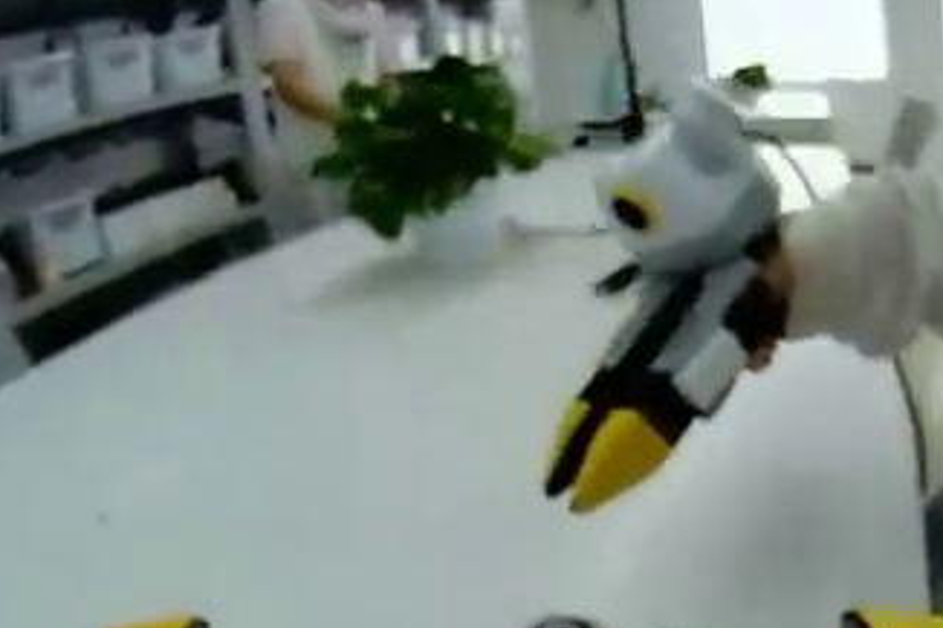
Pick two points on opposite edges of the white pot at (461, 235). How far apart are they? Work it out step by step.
Actual size ≈ 13.5 cm
Edges: (423, 256), (502, 213)
Size in pixels = √((502 - 423)² + (256 - 213)²) = 90 px
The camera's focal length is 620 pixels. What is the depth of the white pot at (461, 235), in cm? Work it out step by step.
Distance = focal length × actual size / size in pixels = 620 × 13.5 / 90 = 93.0 cm
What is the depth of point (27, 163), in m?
1.84
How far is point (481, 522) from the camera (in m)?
0.39
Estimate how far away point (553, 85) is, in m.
4.70
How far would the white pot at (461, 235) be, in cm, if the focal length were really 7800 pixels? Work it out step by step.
Distance = focal length × actual size / size in pixels = 7800 × 13.5 / 90 = 1170.0 cm
